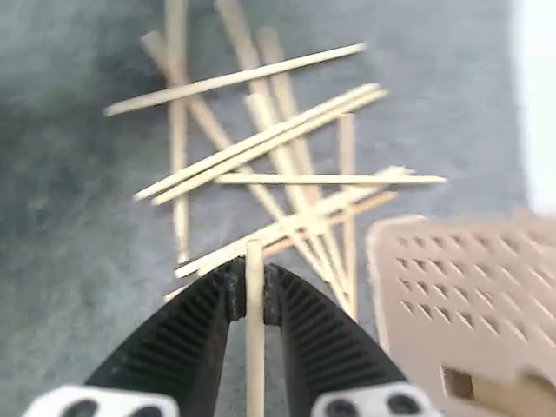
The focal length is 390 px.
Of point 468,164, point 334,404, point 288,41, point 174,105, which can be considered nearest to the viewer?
point 334,404

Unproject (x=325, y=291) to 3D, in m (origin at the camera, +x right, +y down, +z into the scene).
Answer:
(0.028, 0.060, 0.284)

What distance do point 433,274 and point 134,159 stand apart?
196 millimetres

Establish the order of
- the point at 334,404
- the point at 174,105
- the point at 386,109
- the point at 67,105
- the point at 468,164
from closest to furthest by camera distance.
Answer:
the point at 334,404, the point at 67,105, the point at 174,105, the point at 386,109, the point at 468,164

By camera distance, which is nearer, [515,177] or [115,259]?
[115,259]

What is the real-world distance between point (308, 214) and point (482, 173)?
0.21 meters

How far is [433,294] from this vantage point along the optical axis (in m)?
0.25

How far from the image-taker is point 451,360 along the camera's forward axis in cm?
25.0

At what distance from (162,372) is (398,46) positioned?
322 mm

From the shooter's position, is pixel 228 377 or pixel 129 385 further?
pixel 228 377

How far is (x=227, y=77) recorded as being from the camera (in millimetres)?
250

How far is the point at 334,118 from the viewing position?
29.2cm

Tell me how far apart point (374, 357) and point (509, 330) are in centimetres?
16.3

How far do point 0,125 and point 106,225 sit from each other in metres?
0.07

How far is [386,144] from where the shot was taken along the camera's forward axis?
1.040 feet

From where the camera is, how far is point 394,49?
1.070 feet

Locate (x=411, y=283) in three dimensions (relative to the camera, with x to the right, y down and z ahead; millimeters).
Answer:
(86, 52, 270)

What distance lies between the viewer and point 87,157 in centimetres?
21.0

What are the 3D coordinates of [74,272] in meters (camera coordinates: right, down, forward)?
(-0.110, 0.033, 0.204)

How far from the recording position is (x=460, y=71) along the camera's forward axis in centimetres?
37.1

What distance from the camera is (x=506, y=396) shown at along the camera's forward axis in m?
0.22

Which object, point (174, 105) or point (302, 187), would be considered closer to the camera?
point (174, 105)

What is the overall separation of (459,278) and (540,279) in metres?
0.05
